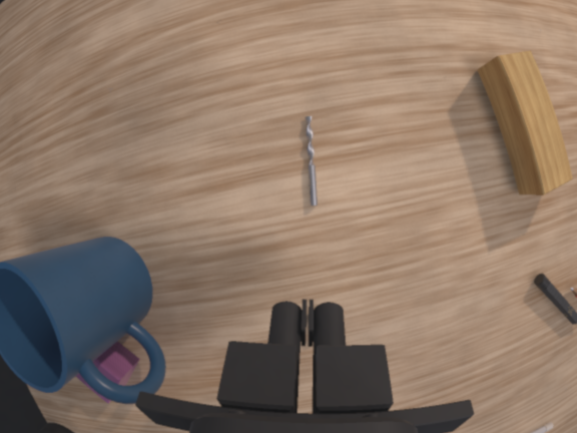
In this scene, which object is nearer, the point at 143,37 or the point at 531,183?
the point at 531,183

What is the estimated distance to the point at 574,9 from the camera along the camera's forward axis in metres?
0.155

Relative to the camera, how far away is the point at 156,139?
181 millimetres

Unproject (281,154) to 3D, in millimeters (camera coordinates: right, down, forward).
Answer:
(-4, -36, 179)

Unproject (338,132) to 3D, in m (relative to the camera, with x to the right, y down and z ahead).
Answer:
(0.029, -0.050, 0.177)

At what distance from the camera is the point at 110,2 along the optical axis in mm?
174

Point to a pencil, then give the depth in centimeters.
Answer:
[557, 299], 16.8 centimeters

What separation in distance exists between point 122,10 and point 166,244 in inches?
7.21

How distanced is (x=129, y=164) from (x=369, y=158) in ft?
0.506

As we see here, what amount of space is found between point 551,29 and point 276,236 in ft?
0.968

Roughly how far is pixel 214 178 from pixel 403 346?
6.51 inches

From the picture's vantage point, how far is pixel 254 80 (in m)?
0.176

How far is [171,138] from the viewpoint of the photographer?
7.11 inches

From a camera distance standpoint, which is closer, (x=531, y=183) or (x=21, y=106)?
(x=531, y=183)

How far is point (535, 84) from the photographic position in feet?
0.460

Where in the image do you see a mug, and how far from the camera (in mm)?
(79,311), 113 mm

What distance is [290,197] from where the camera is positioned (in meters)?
0.181

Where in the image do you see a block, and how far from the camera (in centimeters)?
(114,366), 16.9 centimeters

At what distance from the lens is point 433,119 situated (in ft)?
0.569
